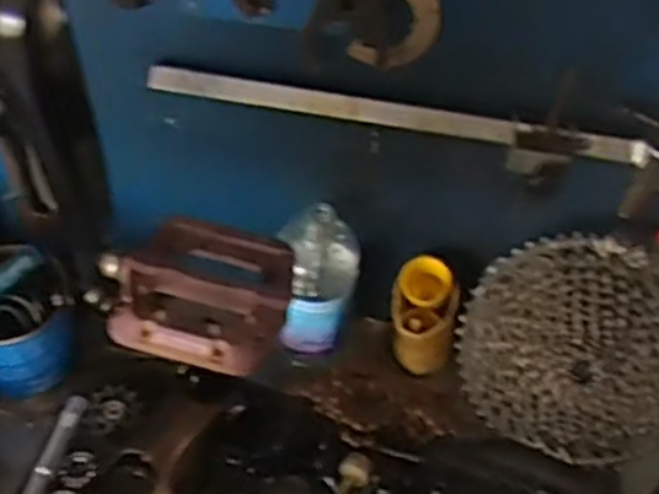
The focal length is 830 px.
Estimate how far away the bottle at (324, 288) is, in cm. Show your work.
Endpoints: (322, 202), (321, 353)
Physical span ≈ 13.2 cm
Span in the image = sqrt((322 - 321)^2 + (353 - 202)^2) = 151 px
Distance = focal length * physical span / span in the image = 830 * 13.2 / 151 = 72.6 cm
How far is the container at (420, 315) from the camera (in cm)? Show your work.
Endpoints: (433, 255), (413, 375)
Physical span ≈ 10.9 cm
Span in the image = sqrt((433 - 413)^2 + (375 - 255)^2) = 122 px
Distance = focal length * physical span / span in the image = 830 * 10.9 / 122 = 74.2 cm
